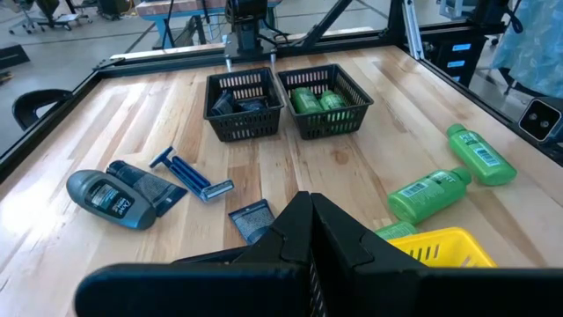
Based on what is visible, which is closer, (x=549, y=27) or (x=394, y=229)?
(x=394, y=229)

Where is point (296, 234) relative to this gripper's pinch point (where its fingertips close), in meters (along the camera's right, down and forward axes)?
(-0.007, 0.000, -0.038)

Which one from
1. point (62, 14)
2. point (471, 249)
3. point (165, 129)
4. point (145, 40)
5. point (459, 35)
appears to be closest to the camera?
point (471, 249)

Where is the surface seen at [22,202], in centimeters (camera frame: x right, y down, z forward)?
(-33.4, 5.4, 36.1)

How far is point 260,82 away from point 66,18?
6.186 m

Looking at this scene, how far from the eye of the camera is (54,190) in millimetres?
375

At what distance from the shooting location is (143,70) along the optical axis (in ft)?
2.252

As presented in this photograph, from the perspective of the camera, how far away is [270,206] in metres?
0.325

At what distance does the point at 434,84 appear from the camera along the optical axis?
53.0 cm

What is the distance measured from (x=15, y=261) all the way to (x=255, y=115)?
1.014 ft

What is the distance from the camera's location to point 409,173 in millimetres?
349

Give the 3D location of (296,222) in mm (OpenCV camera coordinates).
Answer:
(4, 17, 79)

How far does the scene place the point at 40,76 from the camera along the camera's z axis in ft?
10.584

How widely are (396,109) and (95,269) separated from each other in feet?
1.510

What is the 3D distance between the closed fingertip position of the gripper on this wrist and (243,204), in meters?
0.231

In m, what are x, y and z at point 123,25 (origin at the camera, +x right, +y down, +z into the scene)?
(-2.672, -2.271, 4.727)

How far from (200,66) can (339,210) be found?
27.10 inches

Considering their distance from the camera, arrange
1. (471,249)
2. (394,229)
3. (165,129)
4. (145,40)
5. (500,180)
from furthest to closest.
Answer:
(145,40)
(165,129)
(500,180)
(394,229)
(471,249)

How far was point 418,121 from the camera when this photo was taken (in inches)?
17.18

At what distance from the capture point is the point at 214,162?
39.7 cm

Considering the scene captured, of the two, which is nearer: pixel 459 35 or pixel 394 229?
pixel 394 229

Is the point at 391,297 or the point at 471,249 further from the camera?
the point at 471,249

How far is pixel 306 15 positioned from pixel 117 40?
9.144 feet

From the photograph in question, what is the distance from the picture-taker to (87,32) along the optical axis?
459.1cm

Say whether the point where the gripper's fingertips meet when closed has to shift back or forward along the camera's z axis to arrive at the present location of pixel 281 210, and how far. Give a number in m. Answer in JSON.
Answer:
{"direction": "forward", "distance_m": 0.211}

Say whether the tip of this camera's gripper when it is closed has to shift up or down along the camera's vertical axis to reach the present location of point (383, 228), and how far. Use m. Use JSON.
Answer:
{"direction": "down", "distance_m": 0.044}

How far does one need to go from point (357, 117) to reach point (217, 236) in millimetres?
245
